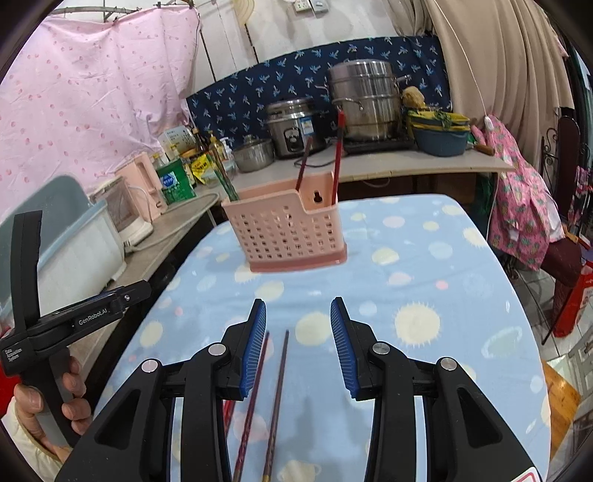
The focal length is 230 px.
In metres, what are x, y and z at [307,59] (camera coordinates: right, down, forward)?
(0.046, -0.936, 0.845)

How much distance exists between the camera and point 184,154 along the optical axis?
1.051 meters

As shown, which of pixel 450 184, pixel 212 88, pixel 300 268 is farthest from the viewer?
pixel 212 88

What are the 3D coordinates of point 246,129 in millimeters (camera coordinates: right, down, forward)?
(-293, -682, 1163)

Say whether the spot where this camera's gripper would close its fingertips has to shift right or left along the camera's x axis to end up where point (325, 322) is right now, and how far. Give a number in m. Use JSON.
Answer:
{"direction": "right", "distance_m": 0.037}

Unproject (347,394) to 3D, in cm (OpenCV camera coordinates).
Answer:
(5.5, 16.0, 21.3)

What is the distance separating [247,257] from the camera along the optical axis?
424mm

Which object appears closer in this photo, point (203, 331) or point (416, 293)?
point (416, 293)

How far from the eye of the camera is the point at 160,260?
1.556 feet

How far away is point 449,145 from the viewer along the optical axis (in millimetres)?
596

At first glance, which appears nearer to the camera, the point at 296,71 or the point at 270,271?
the point at 270,271

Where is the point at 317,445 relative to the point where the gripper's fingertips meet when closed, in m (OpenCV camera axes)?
(0.019, 0.164, 0.042)

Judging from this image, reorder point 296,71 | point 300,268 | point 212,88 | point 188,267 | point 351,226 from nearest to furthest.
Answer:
point 300,268, point 351,226, point 188,267, point 296,71, point 212,88

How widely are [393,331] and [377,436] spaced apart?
0.244m

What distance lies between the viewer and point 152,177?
0.648 m

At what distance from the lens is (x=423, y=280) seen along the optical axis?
0.306 meters

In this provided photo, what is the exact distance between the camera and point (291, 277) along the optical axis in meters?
0.394

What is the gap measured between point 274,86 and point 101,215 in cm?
101.4

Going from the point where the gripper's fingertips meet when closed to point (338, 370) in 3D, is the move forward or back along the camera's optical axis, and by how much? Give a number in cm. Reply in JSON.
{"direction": "forward", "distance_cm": 11.0}

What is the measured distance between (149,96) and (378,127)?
3.543 ft

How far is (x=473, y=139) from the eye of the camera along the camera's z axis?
0.740 meters

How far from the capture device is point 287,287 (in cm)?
37.3

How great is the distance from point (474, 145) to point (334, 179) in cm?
82.4

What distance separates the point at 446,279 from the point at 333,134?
1.050m

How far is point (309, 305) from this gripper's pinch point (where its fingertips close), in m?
0.209

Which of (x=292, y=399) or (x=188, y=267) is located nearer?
(x=292, y=399)

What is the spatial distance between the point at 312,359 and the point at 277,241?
198 mm
